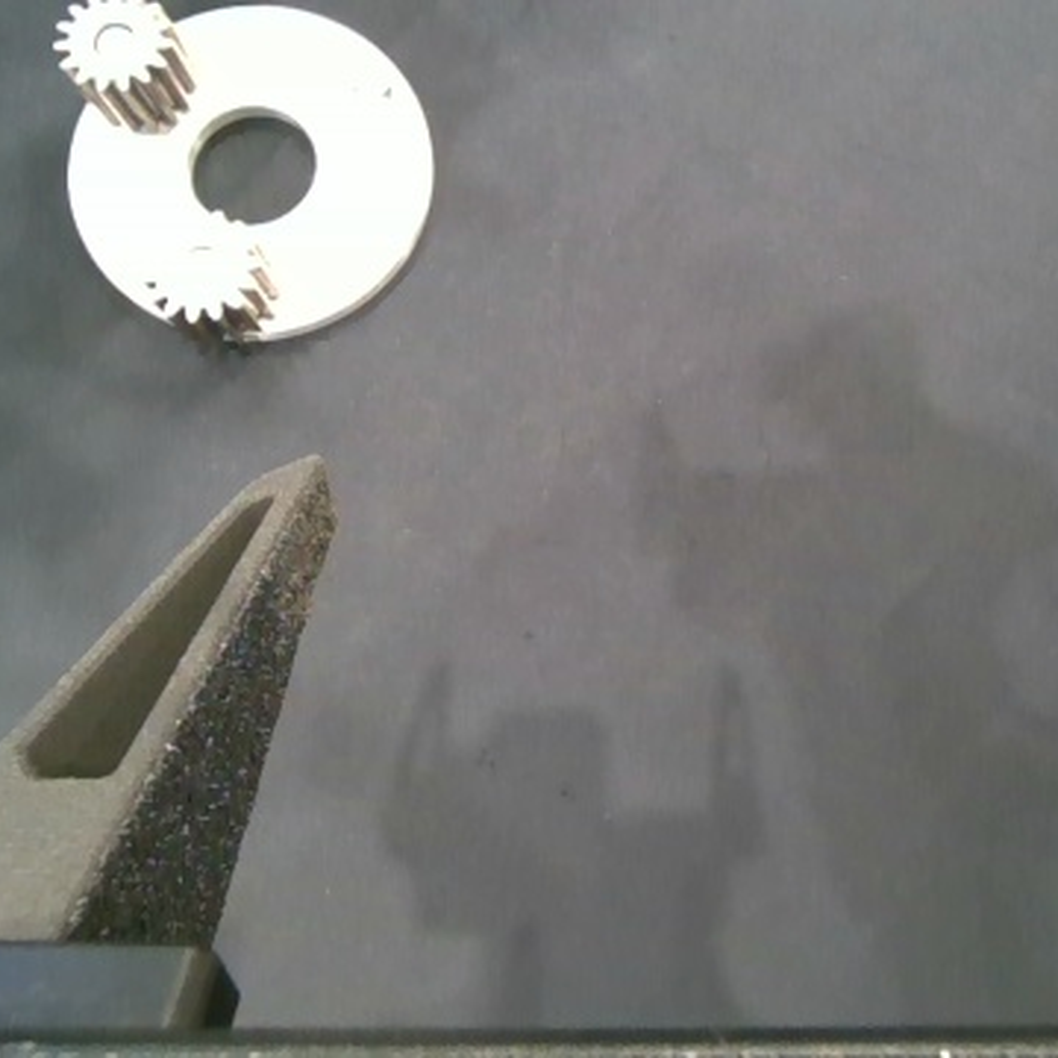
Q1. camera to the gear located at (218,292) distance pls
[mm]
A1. 349 mm

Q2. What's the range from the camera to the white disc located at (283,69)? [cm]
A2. 37.4 cm

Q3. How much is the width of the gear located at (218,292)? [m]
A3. 0.039 m

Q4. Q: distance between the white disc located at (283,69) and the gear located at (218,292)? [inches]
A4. 3.9 in

